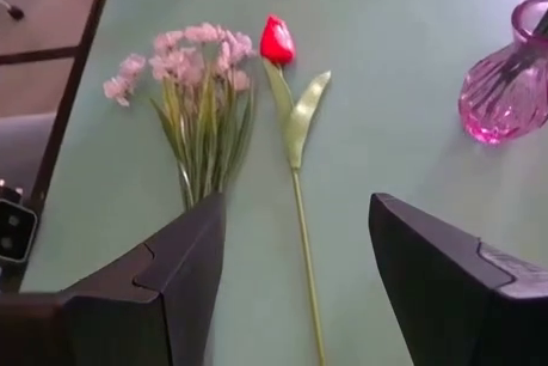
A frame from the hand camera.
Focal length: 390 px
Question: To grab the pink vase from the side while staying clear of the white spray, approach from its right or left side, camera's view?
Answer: right

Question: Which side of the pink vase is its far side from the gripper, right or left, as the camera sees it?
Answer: right

